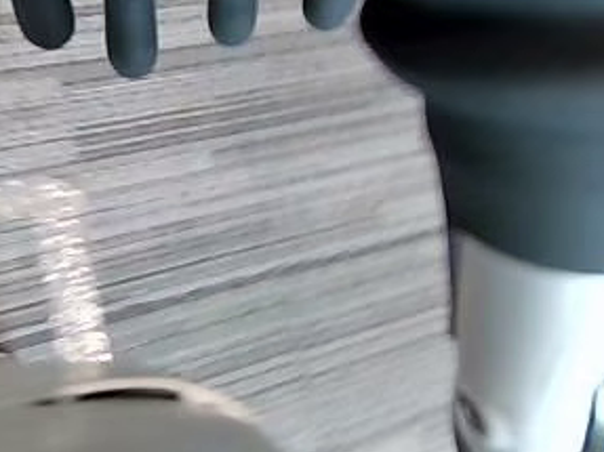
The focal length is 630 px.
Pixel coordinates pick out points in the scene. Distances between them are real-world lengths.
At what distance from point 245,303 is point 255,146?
16.5 centimetres

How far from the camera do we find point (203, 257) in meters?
0.625

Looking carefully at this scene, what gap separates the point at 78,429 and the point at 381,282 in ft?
1.916

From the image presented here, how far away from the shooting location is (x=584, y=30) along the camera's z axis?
53 millimetres

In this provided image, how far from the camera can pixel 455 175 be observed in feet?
0.228

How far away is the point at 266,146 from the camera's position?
2.218ft

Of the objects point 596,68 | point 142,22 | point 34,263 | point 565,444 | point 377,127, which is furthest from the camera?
point 377,127

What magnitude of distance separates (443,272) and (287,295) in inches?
8.20

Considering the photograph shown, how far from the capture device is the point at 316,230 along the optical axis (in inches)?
27.45

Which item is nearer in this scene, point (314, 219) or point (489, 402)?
point (489, 402)

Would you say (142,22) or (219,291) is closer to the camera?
(142,22)

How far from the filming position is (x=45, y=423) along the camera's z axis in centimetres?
16.8

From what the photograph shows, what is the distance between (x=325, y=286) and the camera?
2.281 ft

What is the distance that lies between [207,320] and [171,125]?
197mm

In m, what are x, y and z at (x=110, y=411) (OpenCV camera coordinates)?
(-0.053, 0.051, 0.176)

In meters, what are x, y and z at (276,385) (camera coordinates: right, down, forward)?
(-0.027, 0.157, 0.653)

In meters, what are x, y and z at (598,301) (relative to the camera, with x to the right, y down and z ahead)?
(0.028, 0.007, 0.068)

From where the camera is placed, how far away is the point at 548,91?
2.25 inches

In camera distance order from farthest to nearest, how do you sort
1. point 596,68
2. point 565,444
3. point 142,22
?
point 142,22
point 565,444
point 596,68

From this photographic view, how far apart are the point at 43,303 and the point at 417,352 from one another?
1.358 ft

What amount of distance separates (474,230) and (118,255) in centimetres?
54.4

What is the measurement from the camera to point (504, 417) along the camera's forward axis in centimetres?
8.2

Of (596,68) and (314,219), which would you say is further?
(314,219)
